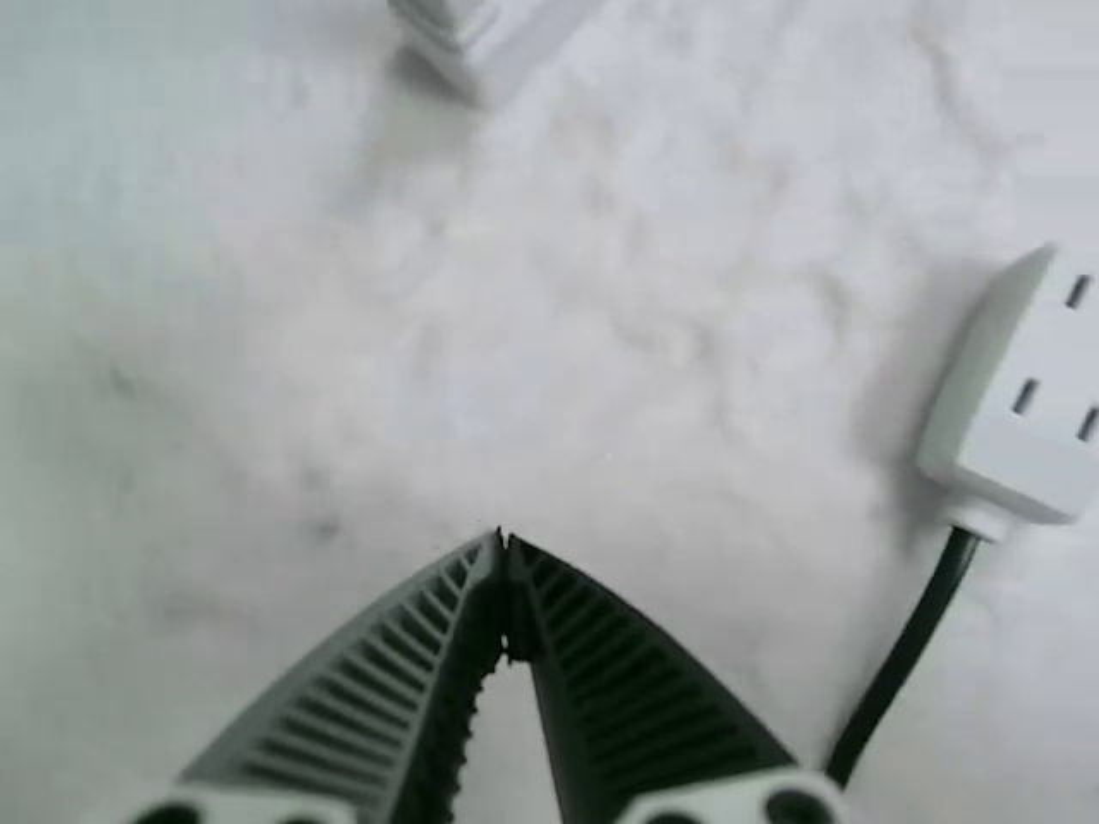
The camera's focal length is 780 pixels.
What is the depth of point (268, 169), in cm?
16.4
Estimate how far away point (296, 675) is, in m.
0.092
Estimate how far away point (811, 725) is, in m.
0.147
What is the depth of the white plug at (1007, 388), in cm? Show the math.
Actual size ≈ 4.6 cm
Opposite edges: (1007, 270), (1007, 531)
Size in pixels = 531 − 270 = 261 px
Depth = focal length × actual size ÷ size in pixels = 780 × 4.6 ÷ 261 = 13.7 cm
